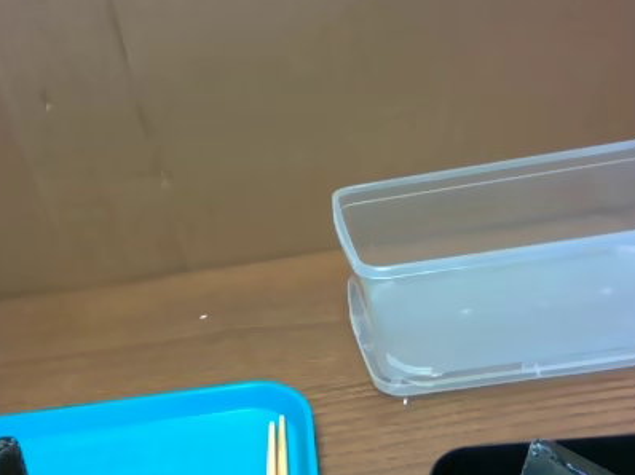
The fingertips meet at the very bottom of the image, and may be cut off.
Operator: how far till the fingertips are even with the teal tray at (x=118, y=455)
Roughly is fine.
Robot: 0.21m
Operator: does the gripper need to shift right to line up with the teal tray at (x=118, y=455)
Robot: nope
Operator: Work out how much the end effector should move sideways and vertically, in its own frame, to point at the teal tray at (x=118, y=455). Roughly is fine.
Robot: left: 0.11m; down: 0.20m
